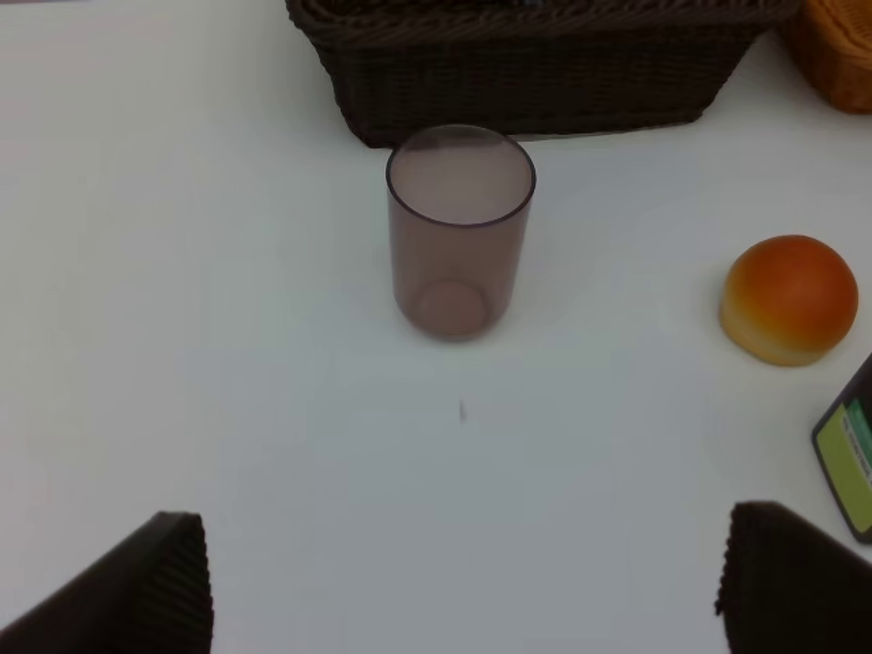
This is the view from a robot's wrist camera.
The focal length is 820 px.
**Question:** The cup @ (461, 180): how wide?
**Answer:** Probably around 6.1 cm.

